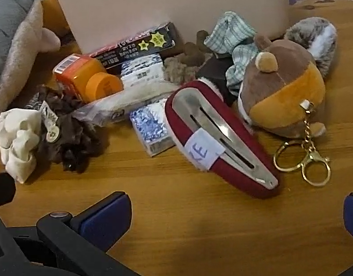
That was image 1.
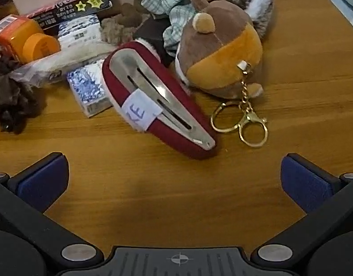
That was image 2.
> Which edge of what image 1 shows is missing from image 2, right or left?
left
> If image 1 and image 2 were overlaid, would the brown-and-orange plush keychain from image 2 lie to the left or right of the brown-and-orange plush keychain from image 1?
left
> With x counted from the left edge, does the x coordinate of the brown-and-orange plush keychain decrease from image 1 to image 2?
yes
